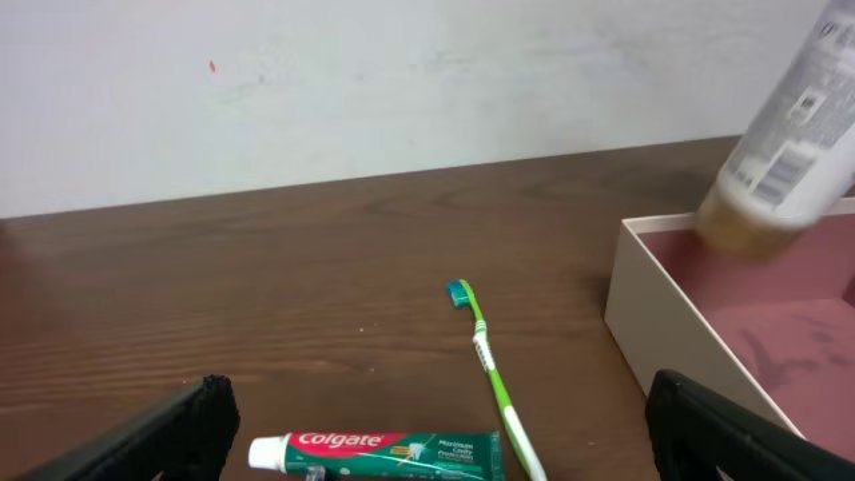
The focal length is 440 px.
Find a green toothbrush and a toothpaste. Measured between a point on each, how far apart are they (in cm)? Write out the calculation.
Green toothbrush: pixel (461, 293), depth ≈ 37.5 cm
Toothpaste: pixel (390, 454), depth ≈ 24.5 cm
Offset in the image plane ≈ 9.1 cm
Depth offset = 37.5 − 24.5 = 13.0 cm
Straight-line distance = √(offset in the image plane² + depth offset²) = √(9.1² + 13.0²) = 15.9 cm
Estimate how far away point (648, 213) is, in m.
0.478
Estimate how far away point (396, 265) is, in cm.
43.3
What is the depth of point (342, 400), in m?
0.302
